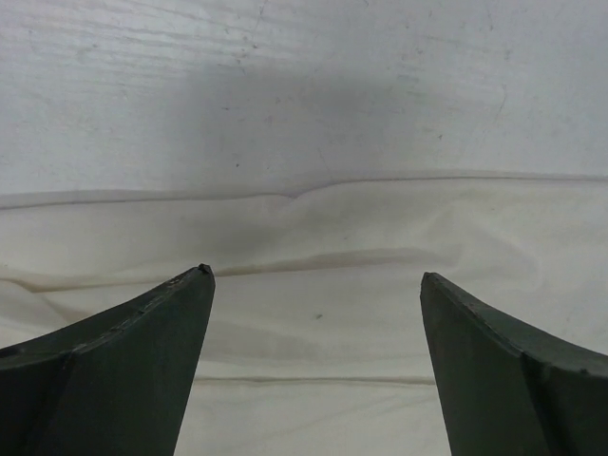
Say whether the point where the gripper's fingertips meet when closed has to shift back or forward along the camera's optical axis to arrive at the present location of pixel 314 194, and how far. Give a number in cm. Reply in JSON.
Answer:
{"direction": "forward", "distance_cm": 6.6}

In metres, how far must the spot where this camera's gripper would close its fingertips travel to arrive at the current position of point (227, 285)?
0.086

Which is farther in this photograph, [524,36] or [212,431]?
[212,431]

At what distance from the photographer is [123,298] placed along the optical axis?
21.4 centimetres

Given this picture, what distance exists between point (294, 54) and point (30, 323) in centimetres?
18.4

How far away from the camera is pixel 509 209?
24.3cm

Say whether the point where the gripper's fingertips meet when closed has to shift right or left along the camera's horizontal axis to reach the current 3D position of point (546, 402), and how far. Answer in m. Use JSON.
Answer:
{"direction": "right", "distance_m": 0.034}

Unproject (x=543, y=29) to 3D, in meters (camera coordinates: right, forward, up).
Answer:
(0.126, 0.208, 0.104)

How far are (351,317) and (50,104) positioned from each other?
184 mm

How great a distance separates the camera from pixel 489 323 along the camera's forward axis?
3.62 inches

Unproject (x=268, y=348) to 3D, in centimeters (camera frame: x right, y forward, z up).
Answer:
(-2.0, 23.9, -7.0)

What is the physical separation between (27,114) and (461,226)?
0.737 ft

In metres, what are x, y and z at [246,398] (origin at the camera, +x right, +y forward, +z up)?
(-0.034, 0.248, -0.103)

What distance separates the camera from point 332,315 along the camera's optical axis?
0.790 feet

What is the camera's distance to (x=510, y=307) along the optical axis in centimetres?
26.8

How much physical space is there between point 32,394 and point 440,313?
0.101 metres

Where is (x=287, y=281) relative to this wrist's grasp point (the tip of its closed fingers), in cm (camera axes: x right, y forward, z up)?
(-1.3, 7.9, -1.1)

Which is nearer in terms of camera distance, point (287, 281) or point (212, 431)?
point (287, 281)

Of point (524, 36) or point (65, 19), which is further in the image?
point (524, 36)

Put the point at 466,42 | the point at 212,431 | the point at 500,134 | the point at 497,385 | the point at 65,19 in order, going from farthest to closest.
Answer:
the point at 212,431 > the point at 500,134 > the point at 466,42 > the point at 65,19 > the point at 497,385

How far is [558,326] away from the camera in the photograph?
0.281 meters

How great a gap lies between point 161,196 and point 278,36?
9.2 centimetres

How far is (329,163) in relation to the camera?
0.692ft

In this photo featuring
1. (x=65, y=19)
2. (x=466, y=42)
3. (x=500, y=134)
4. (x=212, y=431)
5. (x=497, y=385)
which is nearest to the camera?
(x=497, y=385)

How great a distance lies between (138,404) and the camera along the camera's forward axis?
3.87 inches

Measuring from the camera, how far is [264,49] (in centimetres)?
18.7
